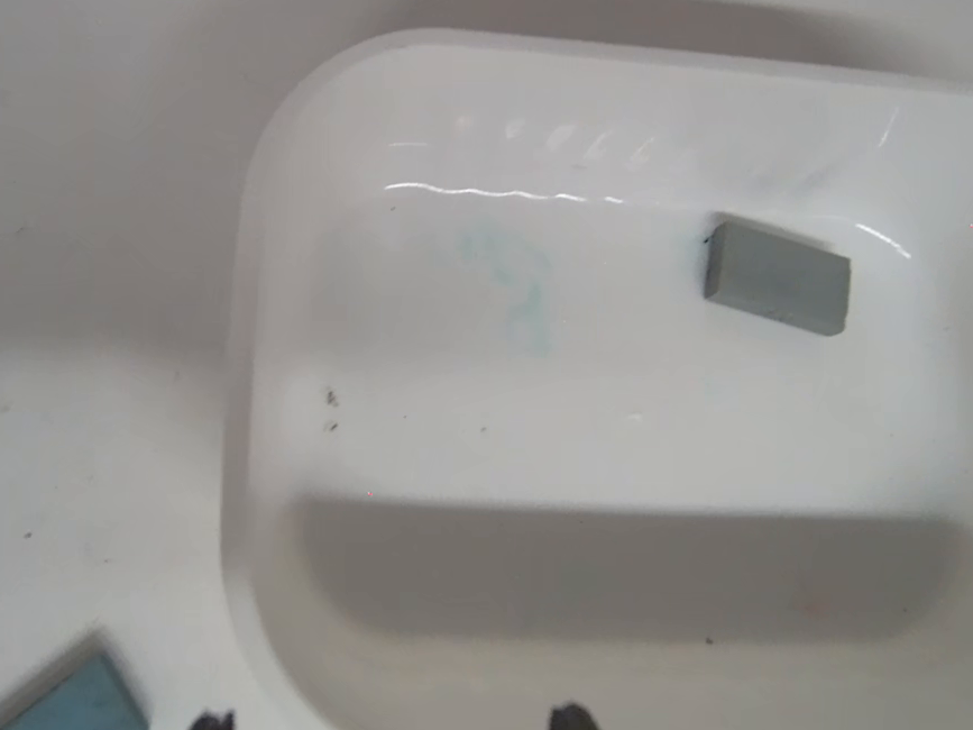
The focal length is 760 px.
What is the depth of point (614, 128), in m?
0.21
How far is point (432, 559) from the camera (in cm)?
22.2
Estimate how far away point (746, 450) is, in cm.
24.1
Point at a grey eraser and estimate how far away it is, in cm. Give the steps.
Pixel: (774, 273)
Opposite edges: (706, 253), (849, 297)
Apparent size = sqrt((849 - 706)^2 + (297 - 253)^2) = 150 px
Real size: about 5.0 cm
Depth = focal length * real size / apparent size = 760 * 5.0 / 150 = 25.3 cm
